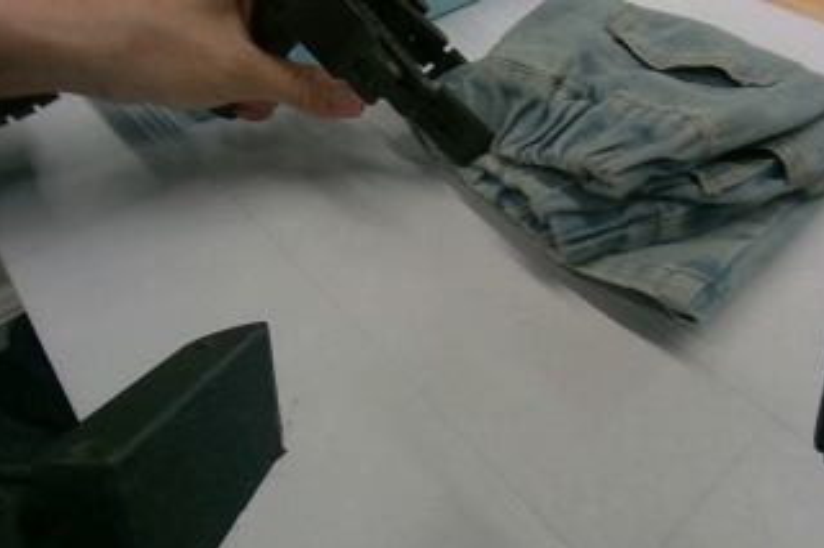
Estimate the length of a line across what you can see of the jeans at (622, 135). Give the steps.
True size ≈ 18.0 cm
Edges: (464, 66), (805, 217)
Size in the image = sqrt((805 - 464)^2 + (217 - 66)^2) = 373 px
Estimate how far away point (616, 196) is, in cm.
22.7
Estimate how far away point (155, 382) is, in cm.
7.3
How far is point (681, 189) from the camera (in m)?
0.24
